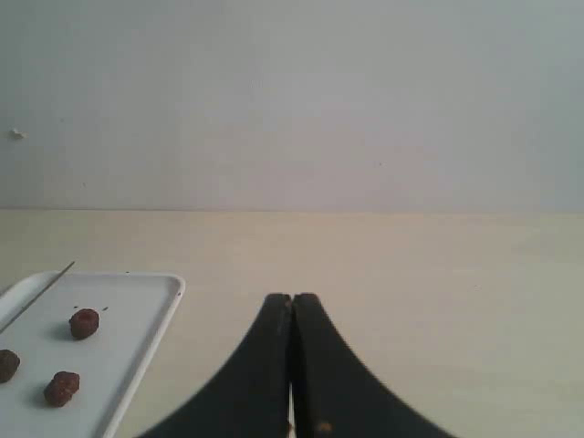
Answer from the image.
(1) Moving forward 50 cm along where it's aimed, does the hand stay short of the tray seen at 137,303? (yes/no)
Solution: no
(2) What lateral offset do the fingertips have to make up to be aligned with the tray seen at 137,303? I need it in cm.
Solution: left: 16.0
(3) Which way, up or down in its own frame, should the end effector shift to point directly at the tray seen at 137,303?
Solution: down
